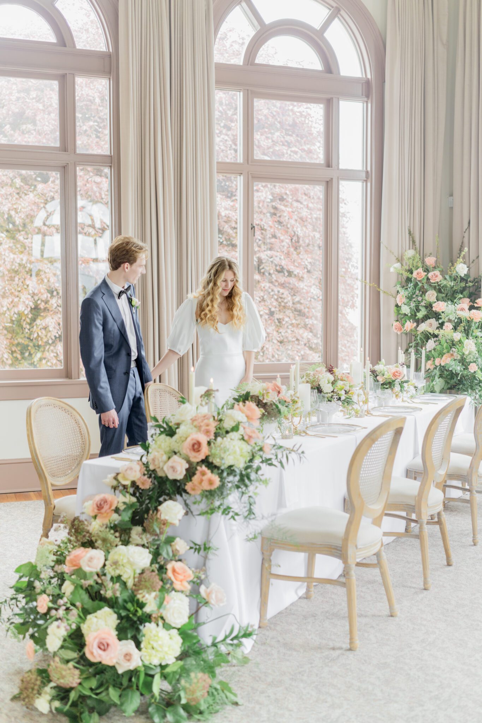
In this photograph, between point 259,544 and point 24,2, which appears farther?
point 24,2

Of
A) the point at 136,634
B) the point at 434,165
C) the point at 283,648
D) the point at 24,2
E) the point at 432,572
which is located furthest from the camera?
the point at 434,165

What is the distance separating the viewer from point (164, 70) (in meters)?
5.67

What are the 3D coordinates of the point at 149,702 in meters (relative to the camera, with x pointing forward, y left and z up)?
(2.42, 0.31, -1.16)

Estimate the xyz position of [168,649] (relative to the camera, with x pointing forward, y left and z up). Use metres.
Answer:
(2.30, 0.23, -0.93)

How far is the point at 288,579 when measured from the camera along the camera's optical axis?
2.97 meters

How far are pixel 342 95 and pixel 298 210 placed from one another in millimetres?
1133

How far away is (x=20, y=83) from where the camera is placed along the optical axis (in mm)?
5629

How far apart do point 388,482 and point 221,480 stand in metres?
0.93

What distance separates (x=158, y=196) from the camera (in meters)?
5.68

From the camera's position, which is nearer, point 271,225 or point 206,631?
point 206,631

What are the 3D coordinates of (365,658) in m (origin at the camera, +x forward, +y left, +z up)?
(2.81, -0.49, -1.17)

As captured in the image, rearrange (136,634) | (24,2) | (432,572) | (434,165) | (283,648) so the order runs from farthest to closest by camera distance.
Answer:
(434,165) > (24,2) > (432,572) > (283,648) > (136,634)

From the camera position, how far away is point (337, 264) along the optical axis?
22.1 feet

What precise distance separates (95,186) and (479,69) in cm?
368

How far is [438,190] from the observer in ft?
22.2

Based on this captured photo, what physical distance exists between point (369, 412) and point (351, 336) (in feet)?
8.54

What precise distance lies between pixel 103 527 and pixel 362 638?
1222mm

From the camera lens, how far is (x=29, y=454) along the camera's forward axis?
18.5 feet

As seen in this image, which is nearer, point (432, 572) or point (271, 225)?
point (432, 572)

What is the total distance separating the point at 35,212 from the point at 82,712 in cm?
429

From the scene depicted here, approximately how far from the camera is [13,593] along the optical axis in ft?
11.2

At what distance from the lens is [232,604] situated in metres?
2.73
